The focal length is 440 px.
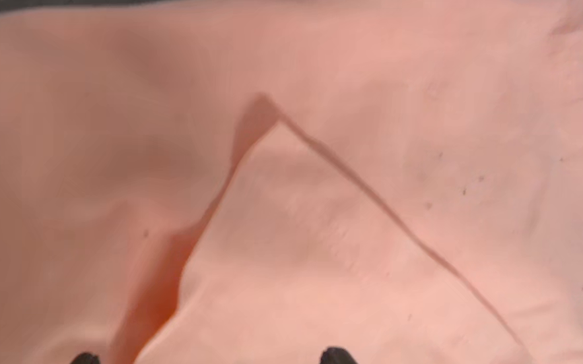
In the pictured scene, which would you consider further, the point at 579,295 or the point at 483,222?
the point at 579,295

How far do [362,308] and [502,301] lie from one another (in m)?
0.055

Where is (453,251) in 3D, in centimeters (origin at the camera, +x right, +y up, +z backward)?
(5.3, -2.1, -17.0)

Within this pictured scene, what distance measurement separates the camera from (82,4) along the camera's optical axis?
0.129 m

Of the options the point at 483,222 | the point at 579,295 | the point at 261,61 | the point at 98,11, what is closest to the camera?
the point at 98,11

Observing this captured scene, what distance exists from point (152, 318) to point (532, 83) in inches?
6.26

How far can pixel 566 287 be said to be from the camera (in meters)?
0.192

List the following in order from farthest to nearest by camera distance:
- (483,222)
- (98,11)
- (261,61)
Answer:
(483,222)
(261,61)
(98,11)

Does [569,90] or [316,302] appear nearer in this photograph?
[316,302]

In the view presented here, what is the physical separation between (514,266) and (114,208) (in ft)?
0.468

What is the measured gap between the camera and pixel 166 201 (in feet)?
0.459

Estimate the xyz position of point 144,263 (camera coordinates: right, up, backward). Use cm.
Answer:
(-4.8, -2.4, -13.9)

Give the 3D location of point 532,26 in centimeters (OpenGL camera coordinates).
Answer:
(8.8, 5.6, -18.2)

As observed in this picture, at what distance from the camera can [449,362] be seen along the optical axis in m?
0.179

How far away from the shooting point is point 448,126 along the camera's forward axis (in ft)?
0.562

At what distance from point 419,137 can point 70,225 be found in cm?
12.1

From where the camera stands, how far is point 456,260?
0.172m

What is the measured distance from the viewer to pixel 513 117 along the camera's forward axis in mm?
181

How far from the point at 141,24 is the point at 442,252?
0.411ft

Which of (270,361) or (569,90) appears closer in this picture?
(270,361)

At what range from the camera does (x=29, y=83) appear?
0.393 ft

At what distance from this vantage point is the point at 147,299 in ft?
0.456

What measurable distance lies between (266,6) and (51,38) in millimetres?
71
